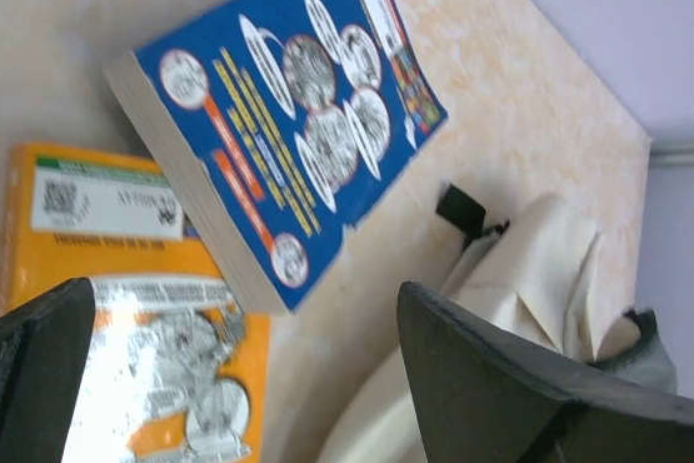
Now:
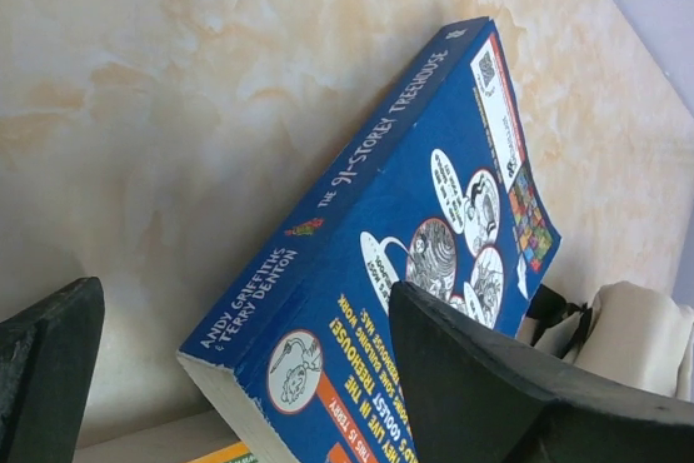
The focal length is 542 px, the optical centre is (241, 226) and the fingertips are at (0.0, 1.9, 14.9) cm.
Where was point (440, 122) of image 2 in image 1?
out of view
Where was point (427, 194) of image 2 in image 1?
[301, 17]
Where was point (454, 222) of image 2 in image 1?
[331, 51]
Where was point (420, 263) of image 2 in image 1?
[299, 65]
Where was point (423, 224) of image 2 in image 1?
[298, 36]
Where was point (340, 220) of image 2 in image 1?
[221, 1]
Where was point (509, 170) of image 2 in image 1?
[389, 43]
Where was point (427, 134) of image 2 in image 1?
out of view
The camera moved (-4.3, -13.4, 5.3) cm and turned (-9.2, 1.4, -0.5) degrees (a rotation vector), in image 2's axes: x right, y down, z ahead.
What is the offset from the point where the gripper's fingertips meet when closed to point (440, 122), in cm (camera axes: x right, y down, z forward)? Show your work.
Match in image 1: out of view, so can't triangulate
Depth by eye ~ 20.3 cm
Right of the camera = (x - centre x) * depth / focal length = (440 - 241) * 20.3 / 542 = 7.5 cm
Down from the camera = (y - centre y) * depth / focal length = (122 - 226) * 20.3 / 542 = -3.9 cm
Offset = (right, down, depth) - fingertips = (7.5, -3.9, 20.3) - (0.0, 1.9, 14.9) = (7.5, -5.8, 5.4) cm
Between the fingers? no
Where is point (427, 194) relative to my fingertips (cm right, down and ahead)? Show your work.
Match in image 1: (301, 17)
Lens distortion: small
Without the rotation = (301, 17) rotated by (9.2, -1.4, 0.5) degrees = (294, -89)
Shift in y = -89 - 194 = -283 px
Pixels from centre = -89 - 226 = -315 px
Depth = (focal length * move down - pixels from centre * move ahead) / shift = (542 * (-13.4) - (-315) * 5.3) / (-283) = (-7262.8 - (-1669.5)) / (-283) = -5593.3 / (-283) = 19.8 cm
Right of the camera = (x - centre x) * depth / focal length = (427 - 241) * 19.8 / 542 = 6.8 cm
Down from the camera = (y - centre y) * depth / focal length = (194 - 226) * 19.8 / 542 = -1.2 cm
Offset = (right, down, depth) - fingertips = (6.8, -1.2, 19.8) - (0.0, 1.9, 14.9) = (6.8, -3.1, 4.9) cm
Between the fingers? no
